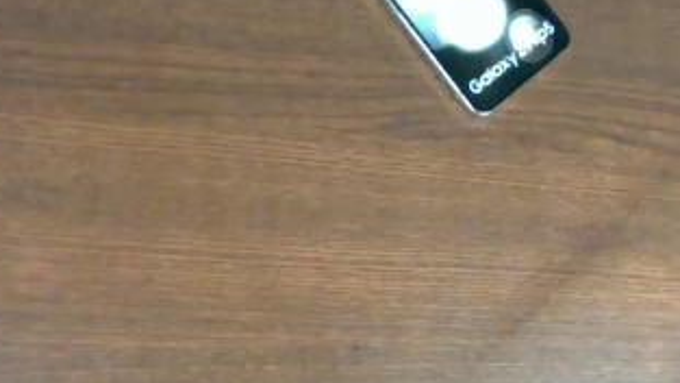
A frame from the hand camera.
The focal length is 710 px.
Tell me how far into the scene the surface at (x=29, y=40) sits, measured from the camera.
approx. 32.4 cm
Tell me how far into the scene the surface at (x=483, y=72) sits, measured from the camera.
approx. 35.2 cm
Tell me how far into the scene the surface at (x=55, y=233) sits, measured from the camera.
approx. 31.4 cm
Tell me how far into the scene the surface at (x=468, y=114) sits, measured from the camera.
approx. 35.5 cm
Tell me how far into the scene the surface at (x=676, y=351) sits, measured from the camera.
approx. 35.9 cm
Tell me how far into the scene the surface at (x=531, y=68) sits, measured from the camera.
approx. 35.7 cm
